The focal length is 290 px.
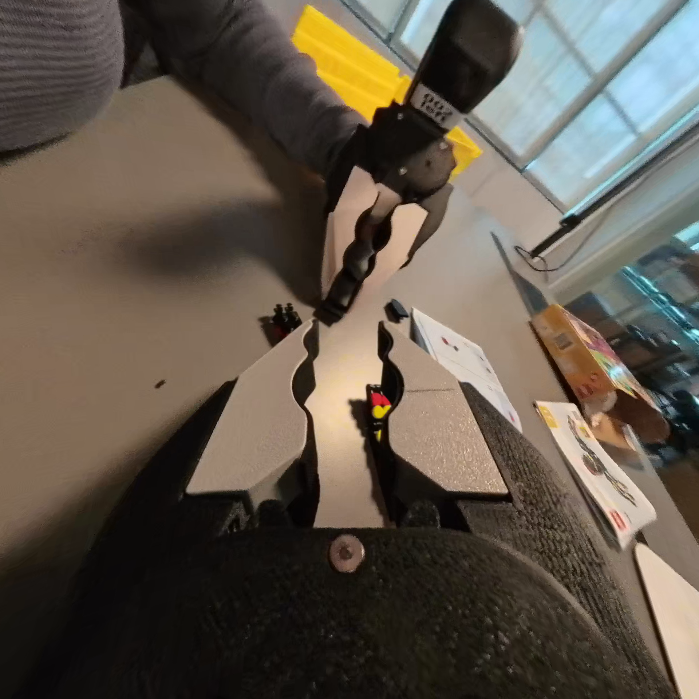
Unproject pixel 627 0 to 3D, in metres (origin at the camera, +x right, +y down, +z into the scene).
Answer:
(1.873, -2.354, 1.977)

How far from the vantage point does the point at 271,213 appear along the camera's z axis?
0.262 m

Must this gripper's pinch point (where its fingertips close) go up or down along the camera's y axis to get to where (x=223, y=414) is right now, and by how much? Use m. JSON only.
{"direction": "down", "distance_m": 0.032}

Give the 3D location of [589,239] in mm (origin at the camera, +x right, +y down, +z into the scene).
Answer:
(2354, -1076, 2875)

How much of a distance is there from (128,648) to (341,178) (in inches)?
9.72

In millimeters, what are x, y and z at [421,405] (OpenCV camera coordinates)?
(21, 16, 86)

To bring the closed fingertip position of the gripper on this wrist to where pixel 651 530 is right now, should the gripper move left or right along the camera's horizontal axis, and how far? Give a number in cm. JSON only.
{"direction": "right", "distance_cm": 32.9}

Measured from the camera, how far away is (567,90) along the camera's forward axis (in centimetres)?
232.8

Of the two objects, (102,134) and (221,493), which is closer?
(221,493)

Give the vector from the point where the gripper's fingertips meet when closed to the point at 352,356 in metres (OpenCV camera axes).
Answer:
(0.003, 0.019, 0.064)

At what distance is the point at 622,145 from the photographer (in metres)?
2.562

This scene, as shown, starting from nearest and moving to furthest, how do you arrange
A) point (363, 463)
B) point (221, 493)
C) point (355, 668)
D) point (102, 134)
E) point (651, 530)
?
1. point (355, 668)
2. point (221, 493)
3. point (363, 463)
4. point (102, 134)
5. point (651, 530)

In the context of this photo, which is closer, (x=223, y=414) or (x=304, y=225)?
(x=223, y=414)

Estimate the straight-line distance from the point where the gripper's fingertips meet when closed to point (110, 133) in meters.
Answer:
0.227

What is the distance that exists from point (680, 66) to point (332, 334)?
380.3 cm

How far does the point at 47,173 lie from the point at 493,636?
266 mm

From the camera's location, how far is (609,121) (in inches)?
96.42

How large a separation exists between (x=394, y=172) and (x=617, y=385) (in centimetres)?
37.5

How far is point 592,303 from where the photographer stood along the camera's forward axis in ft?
10.524

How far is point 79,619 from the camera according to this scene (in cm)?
4.6

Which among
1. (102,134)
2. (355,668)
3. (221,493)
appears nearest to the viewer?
(355,668)

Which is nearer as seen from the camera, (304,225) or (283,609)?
(283,609)

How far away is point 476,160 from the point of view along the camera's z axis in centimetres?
263.8

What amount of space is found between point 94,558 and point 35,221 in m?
0.179

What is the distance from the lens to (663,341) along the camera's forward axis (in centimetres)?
337.5

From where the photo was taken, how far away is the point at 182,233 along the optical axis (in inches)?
7.65

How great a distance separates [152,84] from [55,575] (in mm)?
373
